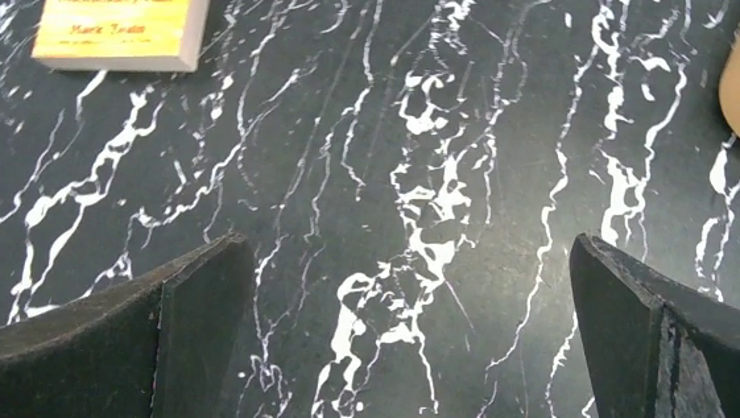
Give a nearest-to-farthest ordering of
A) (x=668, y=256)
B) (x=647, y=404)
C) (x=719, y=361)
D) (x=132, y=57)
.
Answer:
(x=719, y=361), (x=647, y=404), (x=668, y=256), (x=132, y=57)

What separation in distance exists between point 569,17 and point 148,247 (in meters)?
0.305

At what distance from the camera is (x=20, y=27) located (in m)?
0.432

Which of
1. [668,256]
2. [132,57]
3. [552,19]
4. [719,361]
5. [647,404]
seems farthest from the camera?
[132,57]

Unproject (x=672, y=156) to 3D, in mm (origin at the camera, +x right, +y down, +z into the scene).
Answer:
(181, -31, 322)

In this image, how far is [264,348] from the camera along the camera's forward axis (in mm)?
348

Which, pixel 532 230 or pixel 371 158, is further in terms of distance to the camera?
pixel 371 158

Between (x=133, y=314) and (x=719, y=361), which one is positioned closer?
(x=719, y=361)

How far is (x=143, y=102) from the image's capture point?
0.399 meters

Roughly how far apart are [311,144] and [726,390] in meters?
0.318

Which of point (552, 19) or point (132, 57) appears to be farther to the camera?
point (132, 57)

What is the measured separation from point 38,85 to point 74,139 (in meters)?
0.052

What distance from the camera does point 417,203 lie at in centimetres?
34.7

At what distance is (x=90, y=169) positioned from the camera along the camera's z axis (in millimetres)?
396

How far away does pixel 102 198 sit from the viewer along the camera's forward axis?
389mm

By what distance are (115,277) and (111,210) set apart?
0.143 feet

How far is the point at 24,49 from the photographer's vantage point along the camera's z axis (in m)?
0.427

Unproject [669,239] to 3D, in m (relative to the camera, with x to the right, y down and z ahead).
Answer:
(0.173, 0.018, 0.313)

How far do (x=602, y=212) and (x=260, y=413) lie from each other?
0.750 ft

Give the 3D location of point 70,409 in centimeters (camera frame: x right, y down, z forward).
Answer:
(-3.9, 2.6, 8.1)

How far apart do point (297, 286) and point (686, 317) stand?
28.5 centimetres

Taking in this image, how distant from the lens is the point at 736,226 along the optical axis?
12.08 inches

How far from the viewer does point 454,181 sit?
346 mm
